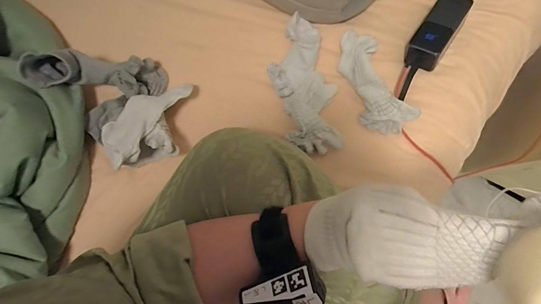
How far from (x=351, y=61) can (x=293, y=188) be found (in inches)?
10.48

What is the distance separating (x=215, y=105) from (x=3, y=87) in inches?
12.64

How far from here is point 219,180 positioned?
35.4 centimetres

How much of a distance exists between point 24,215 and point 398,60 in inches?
25.36

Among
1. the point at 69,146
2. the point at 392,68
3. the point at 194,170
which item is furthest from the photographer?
the point at 392,68

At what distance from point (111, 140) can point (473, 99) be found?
1.999 ft

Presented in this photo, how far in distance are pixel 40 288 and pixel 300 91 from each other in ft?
1.362

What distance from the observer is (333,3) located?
0.527m

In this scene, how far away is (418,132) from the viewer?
53.6 centimetres

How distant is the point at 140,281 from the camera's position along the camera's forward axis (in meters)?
0.284

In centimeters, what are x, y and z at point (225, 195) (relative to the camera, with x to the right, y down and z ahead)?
(-5.0, 4.8, 35.0)

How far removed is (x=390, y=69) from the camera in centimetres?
55.9

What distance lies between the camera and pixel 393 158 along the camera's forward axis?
0.531 metres

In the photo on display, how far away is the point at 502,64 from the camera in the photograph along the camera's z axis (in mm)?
580

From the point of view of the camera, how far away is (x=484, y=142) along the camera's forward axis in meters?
0.843

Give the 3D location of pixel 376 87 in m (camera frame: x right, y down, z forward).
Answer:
(0.178, -0.108, 0.531)

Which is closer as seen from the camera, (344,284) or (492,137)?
(344,284)

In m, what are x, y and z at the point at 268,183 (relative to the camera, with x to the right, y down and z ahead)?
(-0.003, 0.036, 0.360)

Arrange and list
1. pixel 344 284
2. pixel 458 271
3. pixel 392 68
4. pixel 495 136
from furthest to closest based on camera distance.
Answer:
pixel 495 136 > pixel 392 68 > pixel 344 284 > pixel 458 271

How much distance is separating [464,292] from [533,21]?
1.640 ft

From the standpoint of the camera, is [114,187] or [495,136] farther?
[495,136]

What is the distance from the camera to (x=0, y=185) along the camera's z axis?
1.494 feet
